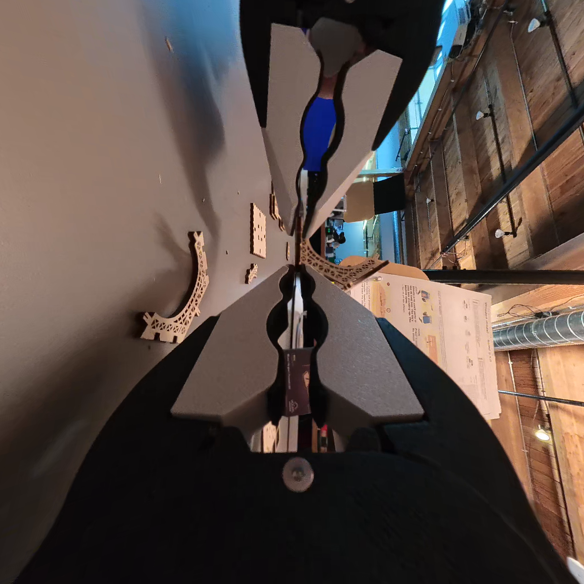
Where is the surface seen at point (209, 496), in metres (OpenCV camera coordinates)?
(-0.015, 0.036, 0.047)

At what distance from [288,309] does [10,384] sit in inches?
16.68

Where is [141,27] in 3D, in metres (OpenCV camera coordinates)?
(-0.058, -0.103, 0.103)

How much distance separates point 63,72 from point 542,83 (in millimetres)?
5196

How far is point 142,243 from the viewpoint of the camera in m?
0.105

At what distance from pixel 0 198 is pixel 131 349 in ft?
0.192

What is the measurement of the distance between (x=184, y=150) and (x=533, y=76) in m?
5.343

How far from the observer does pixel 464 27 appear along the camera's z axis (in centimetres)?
360.5

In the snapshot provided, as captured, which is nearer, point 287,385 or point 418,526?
point 418,526

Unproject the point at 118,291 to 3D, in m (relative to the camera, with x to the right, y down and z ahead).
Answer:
(-0.060, 0.000, 0.094)

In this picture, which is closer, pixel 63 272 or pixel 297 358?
pixel 63 272

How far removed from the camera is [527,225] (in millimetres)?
3176

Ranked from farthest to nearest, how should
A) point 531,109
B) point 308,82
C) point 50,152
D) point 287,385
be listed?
point 531,109 → point 287,385 → point 308,82 → point 50,152

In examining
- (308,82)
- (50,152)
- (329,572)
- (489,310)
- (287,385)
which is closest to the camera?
(329,572)

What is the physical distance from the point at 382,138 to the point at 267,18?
0.246 feet

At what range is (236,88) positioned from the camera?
0.205 meters

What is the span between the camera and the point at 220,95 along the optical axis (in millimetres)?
176

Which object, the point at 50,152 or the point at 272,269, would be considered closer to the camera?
the point at 50,152

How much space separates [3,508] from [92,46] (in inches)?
4.99

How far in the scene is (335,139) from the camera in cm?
15.0

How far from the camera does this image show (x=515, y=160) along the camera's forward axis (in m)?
3.388

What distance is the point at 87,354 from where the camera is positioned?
8.2cm

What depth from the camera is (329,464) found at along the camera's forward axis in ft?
0.168
